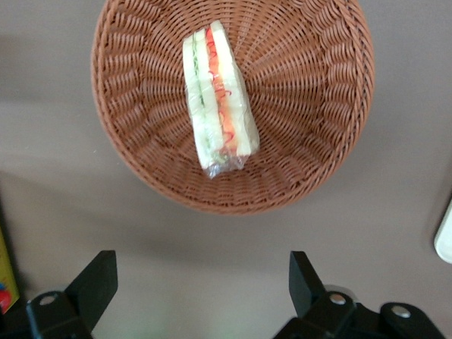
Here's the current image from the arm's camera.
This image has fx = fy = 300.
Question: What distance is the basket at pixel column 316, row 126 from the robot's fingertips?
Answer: 0.235 m

